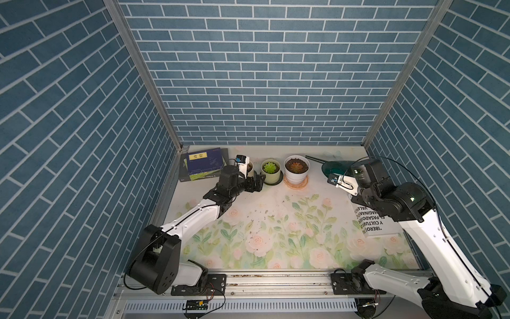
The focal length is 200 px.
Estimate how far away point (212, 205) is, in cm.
58.5
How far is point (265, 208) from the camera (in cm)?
96.5
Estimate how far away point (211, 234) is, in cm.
88.2
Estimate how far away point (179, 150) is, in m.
1.272
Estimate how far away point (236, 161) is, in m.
0.737
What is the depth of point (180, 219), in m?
0.504
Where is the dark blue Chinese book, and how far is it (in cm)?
(199, 162), 105.0 cm
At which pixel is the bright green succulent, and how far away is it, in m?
(270, 167), 1.007 m
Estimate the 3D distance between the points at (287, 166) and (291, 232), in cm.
32.0
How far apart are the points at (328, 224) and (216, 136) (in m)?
0.809
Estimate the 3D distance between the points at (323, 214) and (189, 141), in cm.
90.4
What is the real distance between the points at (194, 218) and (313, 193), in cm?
66.1
